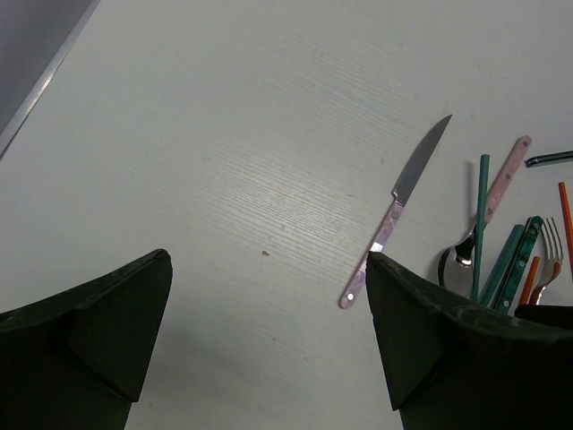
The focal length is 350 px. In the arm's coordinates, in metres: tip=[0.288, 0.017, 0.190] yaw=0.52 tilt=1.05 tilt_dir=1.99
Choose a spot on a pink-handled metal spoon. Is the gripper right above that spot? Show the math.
Pink-handled metal spoon: pixel (457, 260)
Going straight down, the gripper lands at: (241, 267)
Gap right in the image ~ 0.207 m
Gap up in the image ~ 0.008 m
Image right, in the arm's axes = (cos(yaw), sin(yaw)) = (cos(0.52), sin(0.52)) = (0.868, 0.497)
Image up, in the arm's axes = (-sin(yaw), cos(yaw)) = (-0.497, 0.868)
Move = gap right * image right + gap up * image up = 0.207 * (0.868, 0.497) + 0.008 * (-0.497, 0.868) = (0.176, 0.110) m
Target = tip + move = (0.288, 0.017) + (0.176, 0.110) = (0.464, 0.127) m
Length of the move = sqrt(0.176**2 + 0.110**2) = 0.208 m
Lined up (within 0.02 m)? 0.208 >= 0.02, so no
